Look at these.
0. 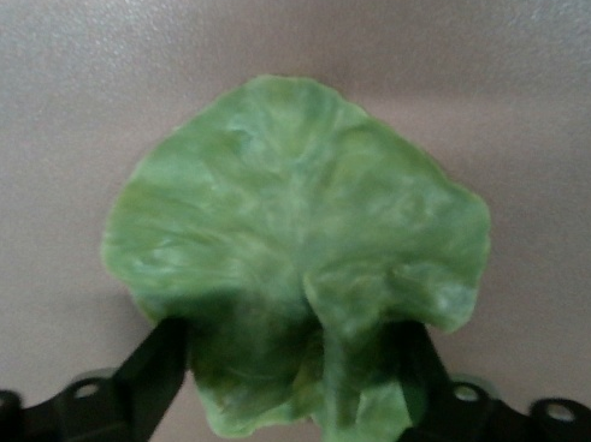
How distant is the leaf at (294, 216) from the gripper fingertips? About 2.5 inches.
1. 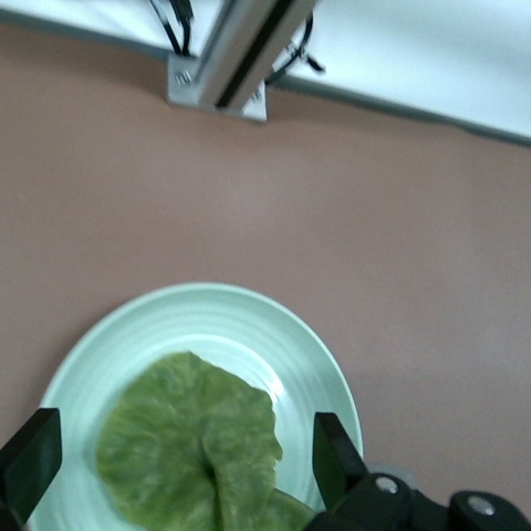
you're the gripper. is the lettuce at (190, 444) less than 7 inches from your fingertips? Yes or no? yes
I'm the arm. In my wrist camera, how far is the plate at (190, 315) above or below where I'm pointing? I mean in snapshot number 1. Move 0.9 inches up.
